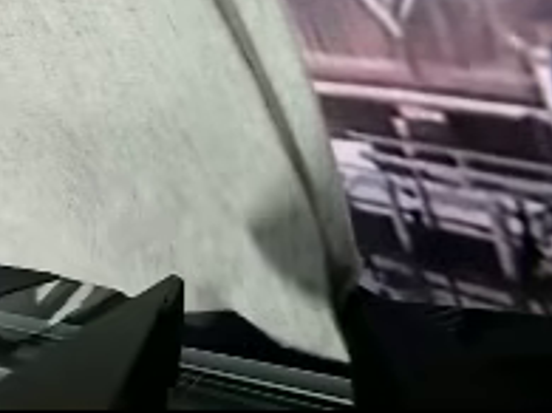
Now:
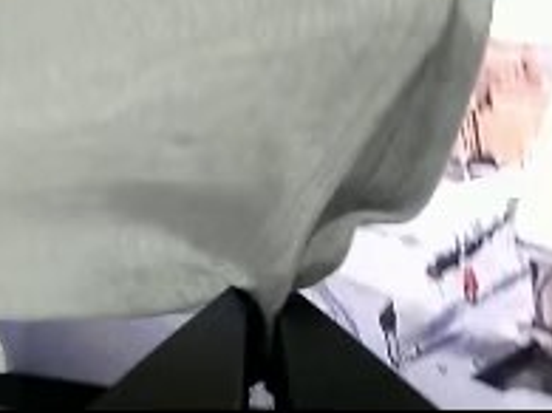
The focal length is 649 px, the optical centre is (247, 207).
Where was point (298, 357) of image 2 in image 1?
on the gripper
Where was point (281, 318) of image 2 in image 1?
on the gripper
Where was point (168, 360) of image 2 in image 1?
on the gripper
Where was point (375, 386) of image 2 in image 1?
on the gripper
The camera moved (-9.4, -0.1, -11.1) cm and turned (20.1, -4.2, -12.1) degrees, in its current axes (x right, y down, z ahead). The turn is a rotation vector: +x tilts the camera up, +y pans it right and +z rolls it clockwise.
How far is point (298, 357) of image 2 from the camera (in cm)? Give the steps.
In image 1: it moves with the camera, so can't triangulate
Depth ≈ 11.8 cm
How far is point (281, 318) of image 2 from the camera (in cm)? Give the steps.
In image 1: it moves with the camera, so can't triangulate
Depth ≈ 13.8 cm
